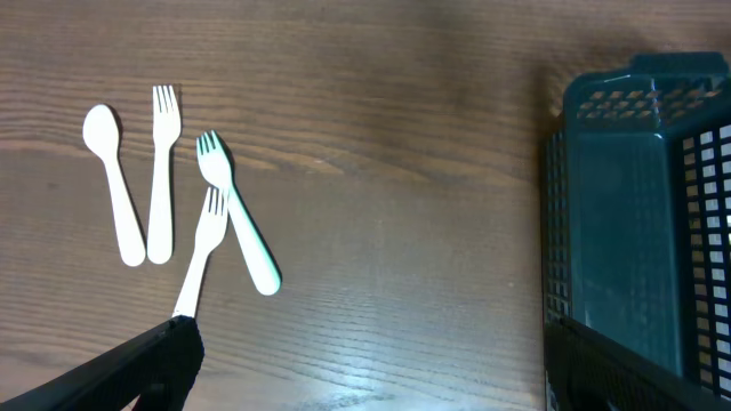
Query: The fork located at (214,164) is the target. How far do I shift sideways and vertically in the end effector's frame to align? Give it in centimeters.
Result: Left by 14.0 centimeters, down by 4.2 centimeters
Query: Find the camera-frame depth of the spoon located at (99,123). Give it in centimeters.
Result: About 35.3 centimeters
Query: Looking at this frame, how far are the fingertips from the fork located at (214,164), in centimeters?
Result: About 28.8 centimeters
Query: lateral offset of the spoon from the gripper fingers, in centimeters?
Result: Left by 25.8 centimeters
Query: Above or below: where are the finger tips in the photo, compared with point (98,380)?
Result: Above
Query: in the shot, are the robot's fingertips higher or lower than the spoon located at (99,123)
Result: Lower
